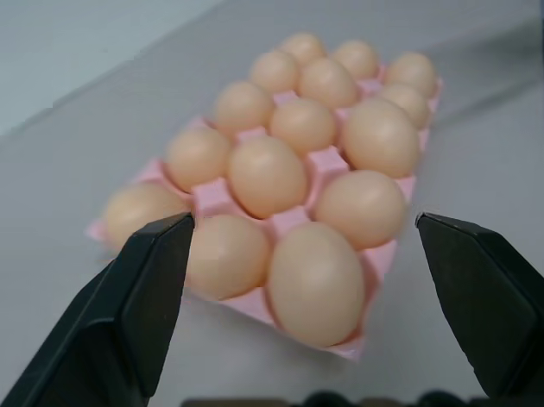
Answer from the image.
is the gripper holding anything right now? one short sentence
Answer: No, the jaws are open and not holding anything.
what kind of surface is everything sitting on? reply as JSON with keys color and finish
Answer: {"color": "light grey", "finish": "smooth, plain"}
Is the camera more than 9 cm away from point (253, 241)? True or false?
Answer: true
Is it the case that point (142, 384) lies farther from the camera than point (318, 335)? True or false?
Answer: false
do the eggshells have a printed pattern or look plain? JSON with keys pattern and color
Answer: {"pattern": "plain", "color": "light beige"}
